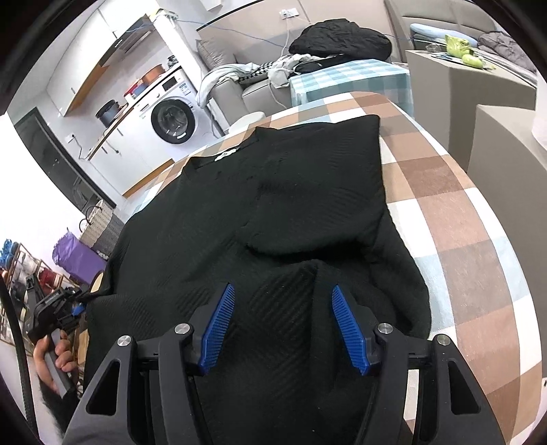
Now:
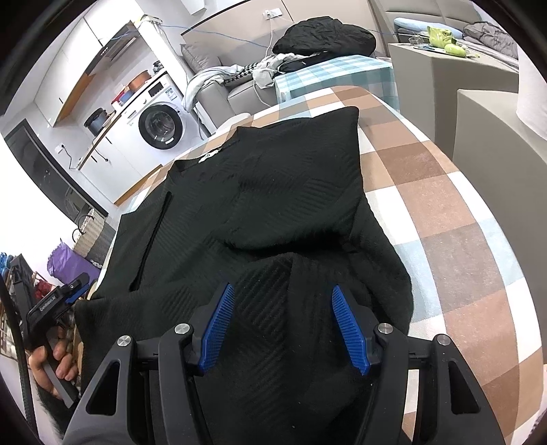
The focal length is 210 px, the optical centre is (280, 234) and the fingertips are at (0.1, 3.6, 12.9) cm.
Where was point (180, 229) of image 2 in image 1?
[196, 227]
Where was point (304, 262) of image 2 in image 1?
[328, 270]
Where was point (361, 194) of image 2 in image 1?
[384, 206]
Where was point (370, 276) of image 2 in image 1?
[391, 287]
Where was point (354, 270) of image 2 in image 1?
[374, 280]
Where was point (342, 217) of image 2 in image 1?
[366, 228]
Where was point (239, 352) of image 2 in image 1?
[257, 355]
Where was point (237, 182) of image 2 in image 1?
[257, 184]
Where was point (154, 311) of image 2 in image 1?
[168, 310]
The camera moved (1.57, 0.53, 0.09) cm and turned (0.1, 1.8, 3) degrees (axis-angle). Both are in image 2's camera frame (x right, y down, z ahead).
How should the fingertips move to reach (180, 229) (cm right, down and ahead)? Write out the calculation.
Same point in image 1: (196, 227)
Lens distortion: small
Without the rotation = (196, 227) rotated by (-0.1, -1.8, -3) degrees = (188, 232)
Parallax in x = 188 − 180 = 8 px, too small to triangulate
Depth ≈ 27.2 cm
Right of the camera ≈ -14.1 cm
Down from the camera ≈ -0.8 cm
From the fingertips = (right, down, depth) − fingertips = (-14.1, -0.8, 27.2) − (0.1, 3.6, 12.9) = (-14.2, -4.4, 14.3) cm
If I closed now, would that point be between the fingertips? no
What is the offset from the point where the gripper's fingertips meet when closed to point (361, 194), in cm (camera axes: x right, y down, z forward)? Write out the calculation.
Same point in image 1: (384, 206)
Lens distortion: too large to triangulate
Depth ≈ 16.9 cm
Right of the camera ≈ 7.0 cm
Down from the camera ≈ -3.5 cm
From the fingertips = (right, down, depth) − fingertips = (7.0, -3.5, 16.9) − (0.1, 3.6, 12.9) = (6.9, -7.1, 4.0) cm
If I closed now, would that point be between the fingertips? no
